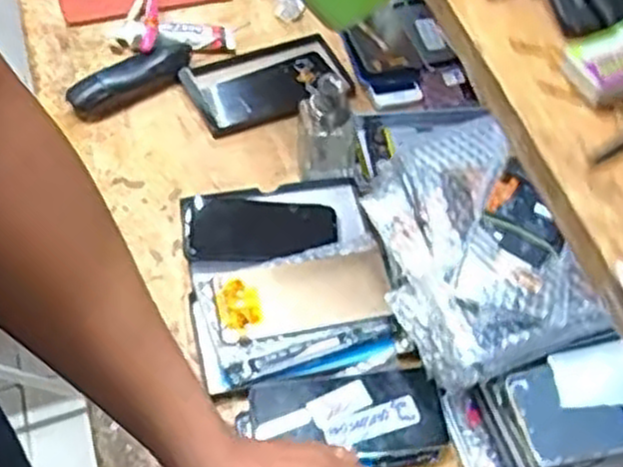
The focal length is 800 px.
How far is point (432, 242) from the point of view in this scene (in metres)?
0.631

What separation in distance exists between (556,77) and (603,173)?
0.177ft

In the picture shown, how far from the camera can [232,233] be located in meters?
0.758

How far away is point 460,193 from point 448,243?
0.140 ft

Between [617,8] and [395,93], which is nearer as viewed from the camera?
[617,8]

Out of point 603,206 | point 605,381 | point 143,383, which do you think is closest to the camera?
point 603,206

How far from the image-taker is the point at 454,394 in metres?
0.668

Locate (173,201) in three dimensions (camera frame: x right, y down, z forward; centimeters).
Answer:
(-13.6, -3.2, 79.2)

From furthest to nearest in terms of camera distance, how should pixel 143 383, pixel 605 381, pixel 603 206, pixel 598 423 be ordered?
pixel 605 381, pixel 598 423, pixel 143 383, pixel 603 206

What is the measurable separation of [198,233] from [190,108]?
0.583 feet

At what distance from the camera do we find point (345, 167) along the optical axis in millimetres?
815

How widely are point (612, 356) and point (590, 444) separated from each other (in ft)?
0.272

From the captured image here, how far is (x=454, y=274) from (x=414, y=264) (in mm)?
49

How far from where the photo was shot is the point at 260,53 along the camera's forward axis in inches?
35.98

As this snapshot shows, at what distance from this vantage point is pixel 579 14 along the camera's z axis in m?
0.367

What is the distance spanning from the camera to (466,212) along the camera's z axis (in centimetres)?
61.9

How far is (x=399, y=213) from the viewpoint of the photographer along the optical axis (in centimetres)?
66.1

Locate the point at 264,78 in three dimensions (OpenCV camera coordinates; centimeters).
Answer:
(-5.3, -17.5, 90.3)

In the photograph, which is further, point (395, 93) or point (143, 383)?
point (395, 93)

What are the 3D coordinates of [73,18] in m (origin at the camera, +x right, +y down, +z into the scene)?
(-0.271, -0.245, 0.921)

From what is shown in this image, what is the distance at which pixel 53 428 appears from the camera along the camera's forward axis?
4.415ft

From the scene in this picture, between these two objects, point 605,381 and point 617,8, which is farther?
point 605,381
